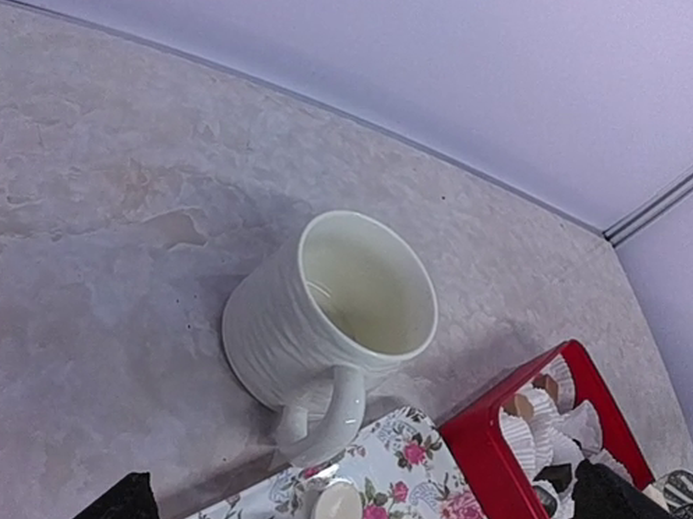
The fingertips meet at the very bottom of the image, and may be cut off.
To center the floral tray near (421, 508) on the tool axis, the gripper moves 3.9 centimeters to the right and 18.4 centimeters down.
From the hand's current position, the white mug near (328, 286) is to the left.
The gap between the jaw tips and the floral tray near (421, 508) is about 22.6 centimeters.
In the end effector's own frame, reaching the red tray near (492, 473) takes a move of 8.6 centimeters to the right, 16.5 centimeters down and 13.7 centimeters forward.
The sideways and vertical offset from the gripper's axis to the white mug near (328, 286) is 2.0 centimeters to the left and 6.3 centimeters down.
